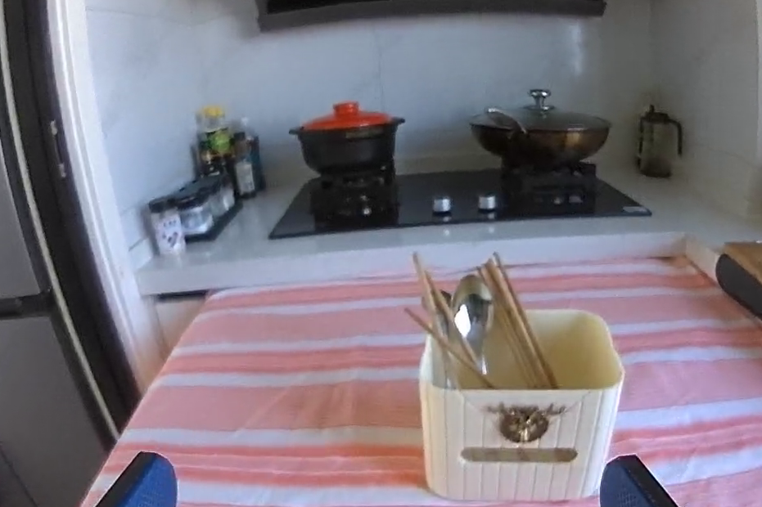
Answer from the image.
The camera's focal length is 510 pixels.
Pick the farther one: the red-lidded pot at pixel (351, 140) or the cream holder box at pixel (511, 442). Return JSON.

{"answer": "red-lidded pot"}

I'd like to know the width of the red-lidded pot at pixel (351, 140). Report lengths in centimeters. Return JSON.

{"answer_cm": 20.5}

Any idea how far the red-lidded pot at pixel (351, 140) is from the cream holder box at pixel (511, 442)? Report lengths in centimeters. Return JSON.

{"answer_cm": 78.0}

